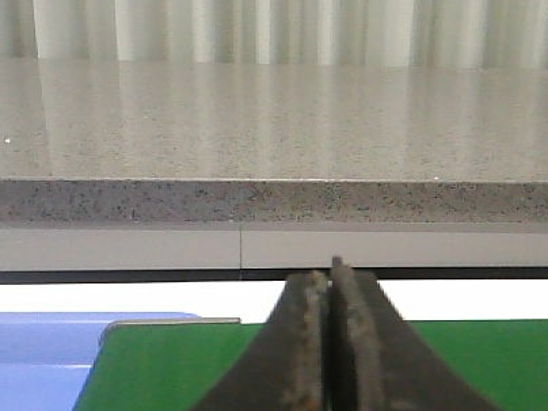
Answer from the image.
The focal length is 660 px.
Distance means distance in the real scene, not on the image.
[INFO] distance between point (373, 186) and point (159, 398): 285 mm
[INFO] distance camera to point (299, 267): 609 mm
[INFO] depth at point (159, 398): 344 mm
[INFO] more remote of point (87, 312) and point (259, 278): point (259, 278)
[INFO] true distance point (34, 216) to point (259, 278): 198 mm
